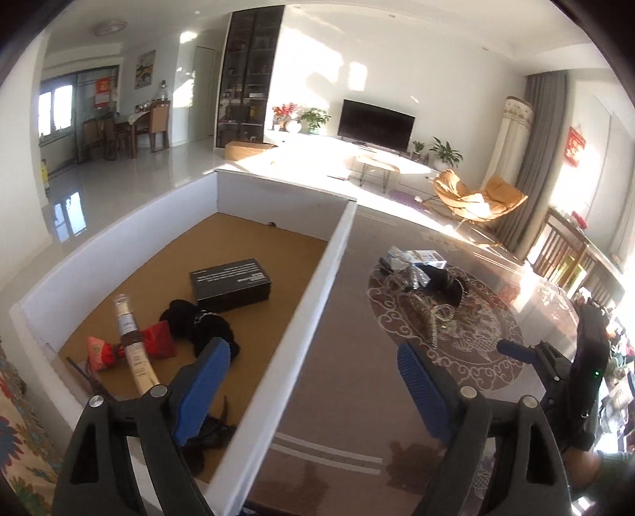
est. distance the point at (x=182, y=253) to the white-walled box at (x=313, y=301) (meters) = 0.268
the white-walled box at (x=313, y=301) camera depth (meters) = 0.212
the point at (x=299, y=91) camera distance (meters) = 2.527
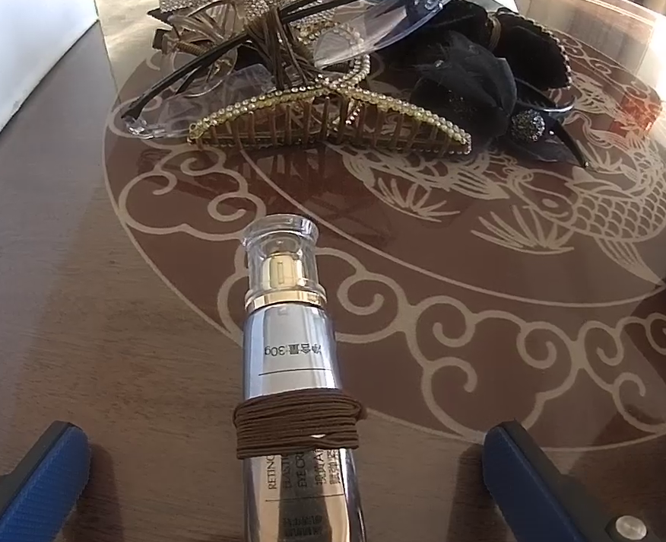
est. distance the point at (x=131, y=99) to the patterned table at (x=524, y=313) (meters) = 0.194
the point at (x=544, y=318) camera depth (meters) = 0.143
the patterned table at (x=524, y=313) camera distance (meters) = 0.144
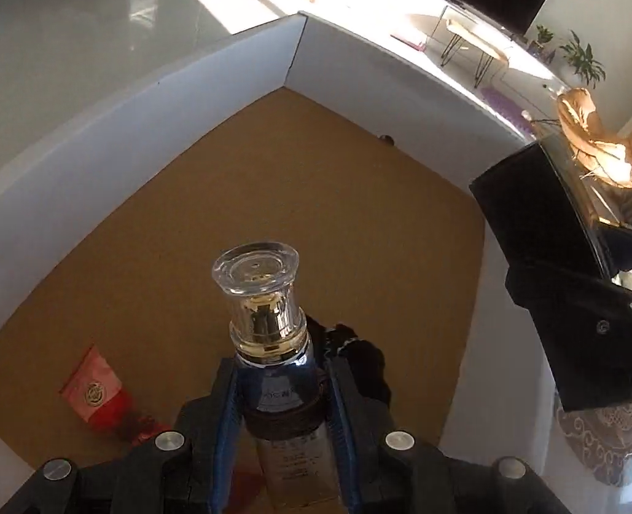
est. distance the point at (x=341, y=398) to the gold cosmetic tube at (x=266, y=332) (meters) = 0.028
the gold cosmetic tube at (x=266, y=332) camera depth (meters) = 0.091
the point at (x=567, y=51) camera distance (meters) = 2.092
